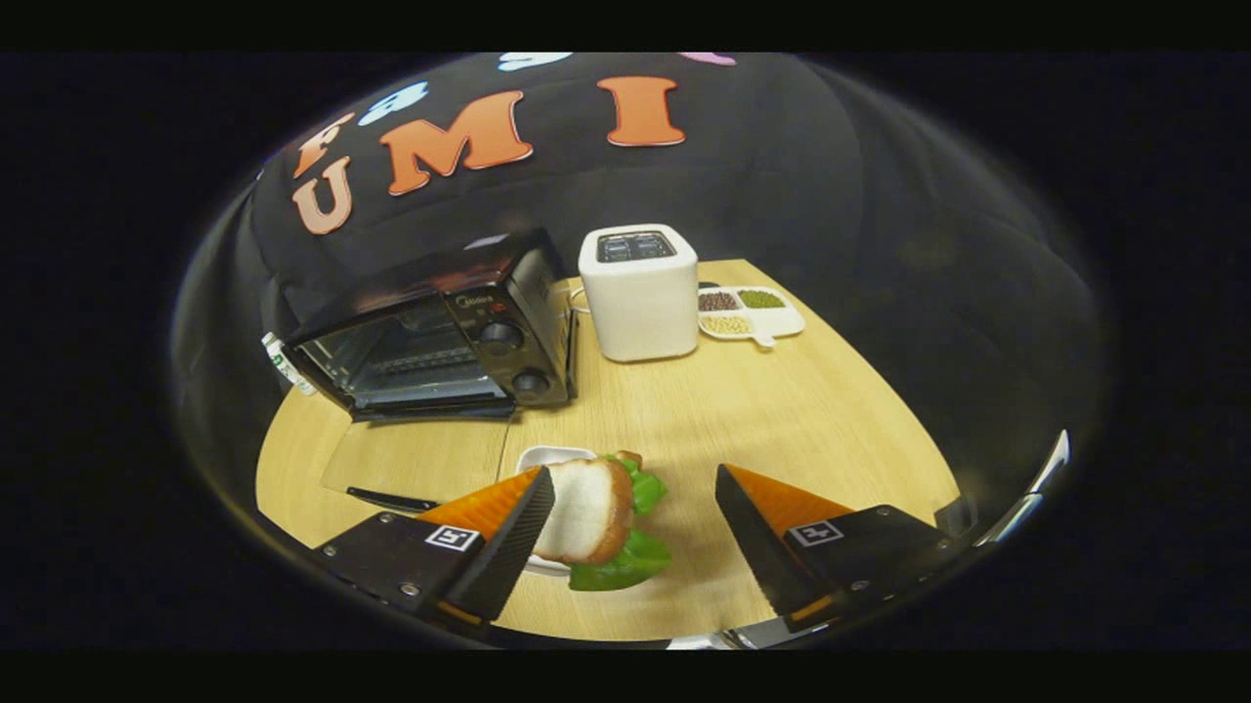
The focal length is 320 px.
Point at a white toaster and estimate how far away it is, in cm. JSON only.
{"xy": [653, 309], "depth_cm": 31.5}
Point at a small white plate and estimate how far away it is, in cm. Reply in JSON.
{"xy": [540, 455], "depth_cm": 26.0}
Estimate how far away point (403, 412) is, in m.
0.331
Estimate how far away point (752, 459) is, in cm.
26.9
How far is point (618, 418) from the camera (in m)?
0.322
